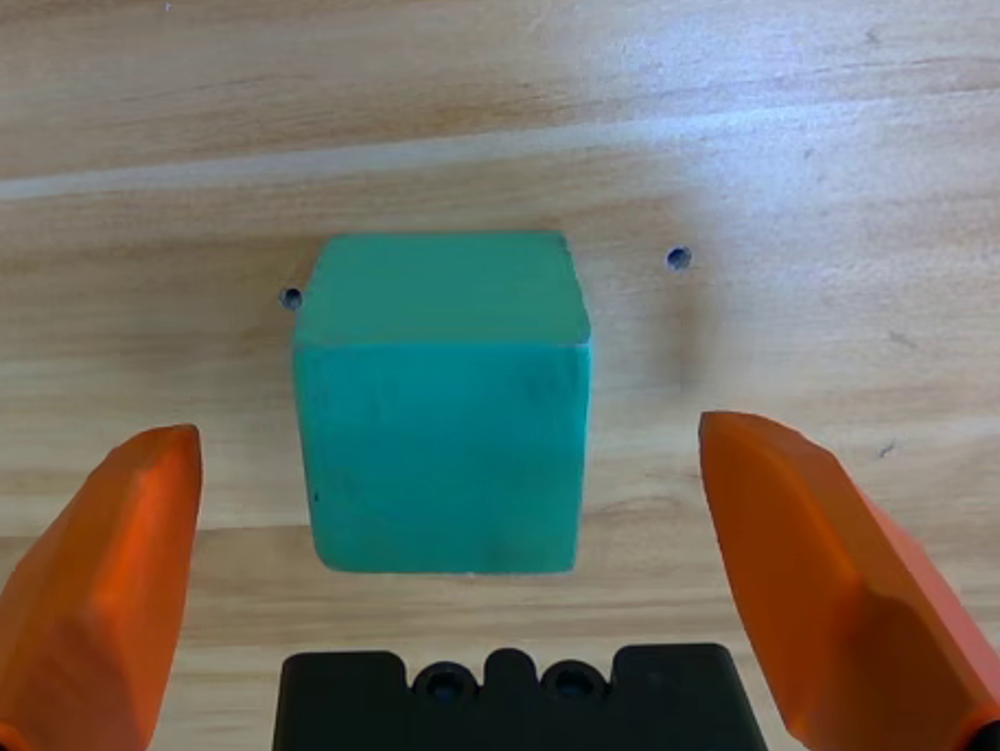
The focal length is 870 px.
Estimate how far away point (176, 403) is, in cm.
16.9
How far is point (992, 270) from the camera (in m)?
0.143
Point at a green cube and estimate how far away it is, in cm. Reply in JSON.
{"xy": [445, 399], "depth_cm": 11.5}
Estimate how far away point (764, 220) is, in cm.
14.2
